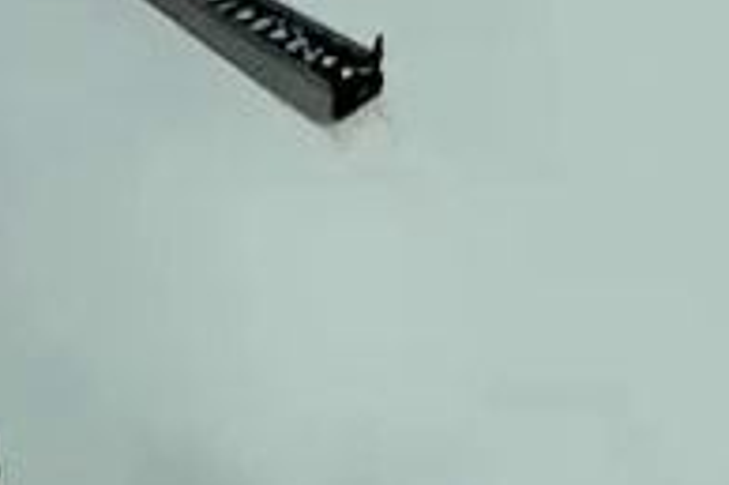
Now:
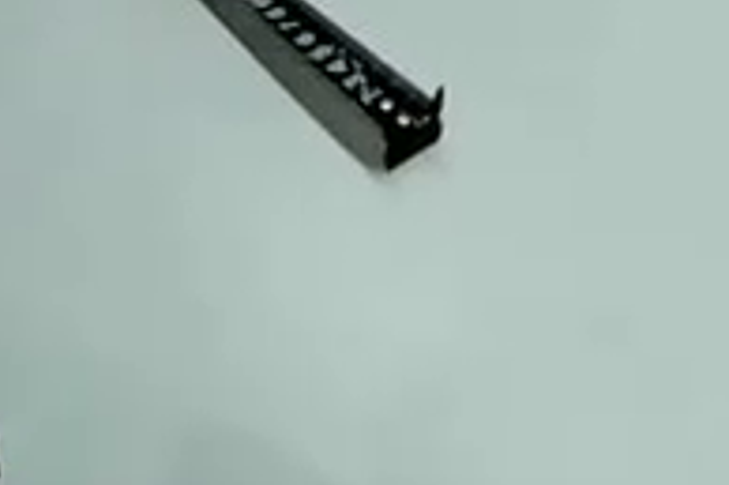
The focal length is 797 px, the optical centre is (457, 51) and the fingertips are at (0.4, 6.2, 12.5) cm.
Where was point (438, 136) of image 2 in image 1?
[382, 85]
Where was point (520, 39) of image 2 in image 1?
[452, 16]
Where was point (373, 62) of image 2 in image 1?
[313, 25]
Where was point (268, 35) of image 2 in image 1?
[210, 18]
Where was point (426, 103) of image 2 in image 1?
[367, 54]
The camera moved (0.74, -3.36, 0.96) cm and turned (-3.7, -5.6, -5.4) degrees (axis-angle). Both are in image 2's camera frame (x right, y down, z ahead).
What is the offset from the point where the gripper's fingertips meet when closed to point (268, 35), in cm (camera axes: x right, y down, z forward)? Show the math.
In image 1: (210, 18)
Lens distortion: small
Without the rotation = (210, 18) rotated by (3.7, 5.6, 5.4) degrees = (298, -51)
Shift in y = -51 − 35 = -86 px
Pixels from centre = -51 − 51 = -102 px
Depth = (focal length × move down − pixels from centre × move ahead) / shift = (797 × (-3.36) − (-102) × 0.96) / (-86) = (-2677.92 − (-97.92)) / (-86) = -2580 / (-86) = 30.0 cm
Right of the camera = (x − centre x) × depth / focal length = (268 − 457) × 30.0 / 797 = -7.1 cm
Down from the camera = (y − centre y) × depth / focal length = (35 − 51) × 30.0 / 797 = -0.6 cm
From the fingertips = (right, down, depth) − fingertips = (-7.1, -0.6, 30.0) − (0.4, 6.2, 12.5) = (-7.5, -6.8, 17.5) cm
Is that point where the fingertips would close? no
